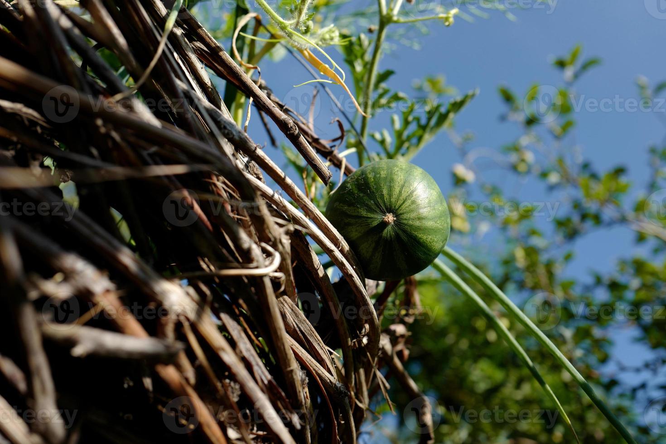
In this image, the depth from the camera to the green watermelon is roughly 47.5 cm.
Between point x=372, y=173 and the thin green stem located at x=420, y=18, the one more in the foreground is point x=372, y=173.
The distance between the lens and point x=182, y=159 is 35.8 cm.
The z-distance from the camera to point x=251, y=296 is 37.2 cm.
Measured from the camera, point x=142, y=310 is 35.0 cm away.
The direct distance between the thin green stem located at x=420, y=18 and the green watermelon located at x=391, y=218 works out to 22.4 cm.
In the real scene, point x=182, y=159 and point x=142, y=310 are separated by 9.0 cm, point to point.
